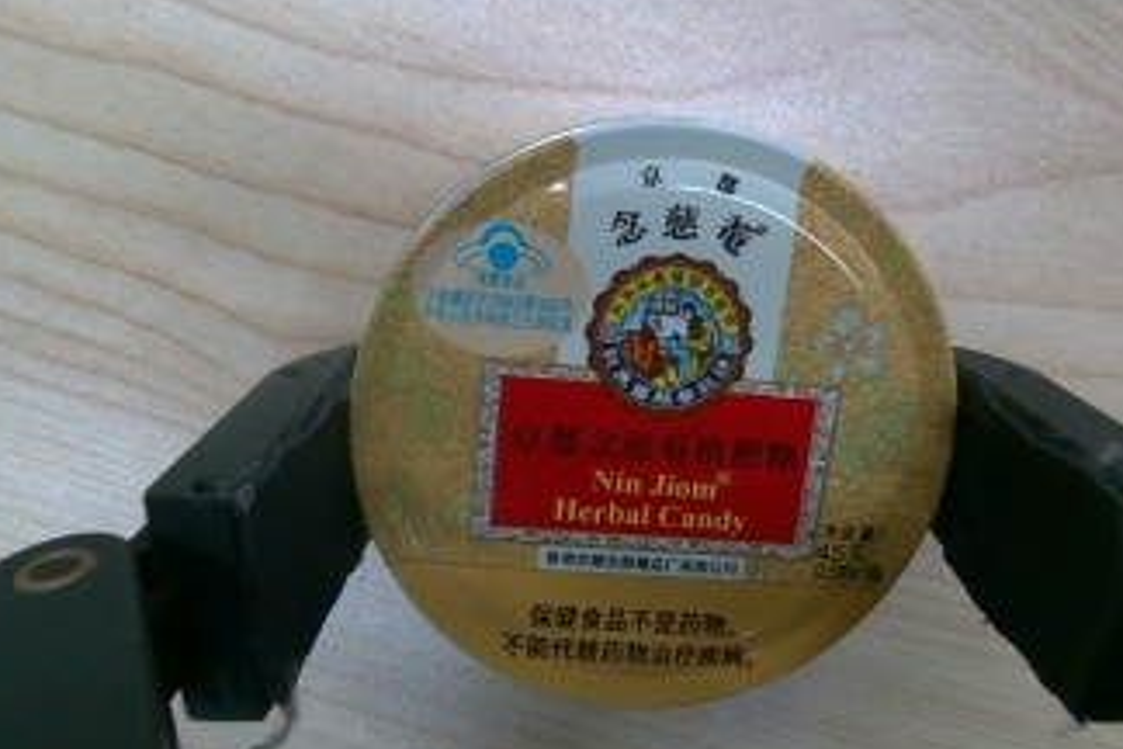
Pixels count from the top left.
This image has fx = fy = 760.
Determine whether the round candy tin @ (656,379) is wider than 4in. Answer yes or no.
no

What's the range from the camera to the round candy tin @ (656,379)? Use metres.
0.073m

